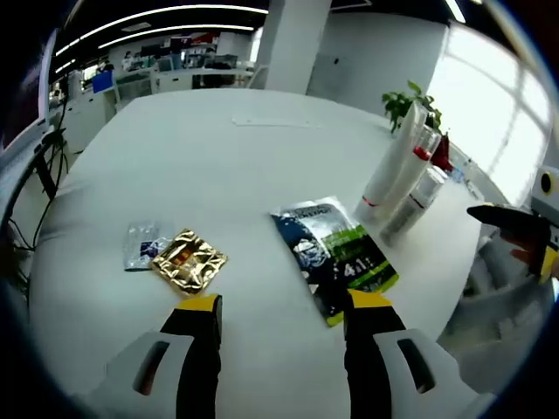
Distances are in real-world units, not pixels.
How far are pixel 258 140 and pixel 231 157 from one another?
0.332ft

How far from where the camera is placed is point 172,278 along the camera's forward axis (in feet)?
0.479

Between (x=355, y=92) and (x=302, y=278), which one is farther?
(x=355, y=92)

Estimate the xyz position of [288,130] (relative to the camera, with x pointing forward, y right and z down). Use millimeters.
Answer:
(467, 15, -209)

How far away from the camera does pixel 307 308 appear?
0.159 meters

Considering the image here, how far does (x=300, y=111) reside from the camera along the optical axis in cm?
65.6

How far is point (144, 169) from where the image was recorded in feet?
0.806

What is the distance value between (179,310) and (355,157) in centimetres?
46.9

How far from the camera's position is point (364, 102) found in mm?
2333

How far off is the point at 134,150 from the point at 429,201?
1.677 ft

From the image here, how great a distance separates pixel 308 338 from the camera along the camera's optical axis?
13.7 centimetres

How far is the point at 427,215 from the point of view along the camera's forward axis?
33.3cm

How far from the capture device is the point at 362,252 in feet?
0.705

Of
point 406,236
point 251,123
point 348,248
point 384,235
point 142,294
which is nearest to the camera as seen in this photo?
point 142,294

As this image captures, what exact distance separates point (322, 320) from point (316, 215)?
0.457 ft

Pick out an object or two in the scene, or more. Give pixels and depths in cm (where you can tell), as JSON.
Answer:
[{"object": "gold sachet", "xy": [187, 260], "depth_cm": 16.4}, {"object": "green sachet", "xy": [337, 256], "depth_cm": 20.5}, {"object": "bottles", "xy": [416, 188], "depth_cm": 18.7}, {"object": "white table", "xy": [218, 167], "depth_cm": 28.7}, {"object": "tube", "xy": [391, 161], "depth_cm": 19.6}, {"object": "small clear packet", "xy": [142, 245]}]

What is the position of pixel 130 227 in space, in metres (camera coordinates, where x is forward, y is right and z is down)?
(0.169, -0.187, 0.024)

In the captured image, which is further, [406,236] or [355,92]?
[355,92]
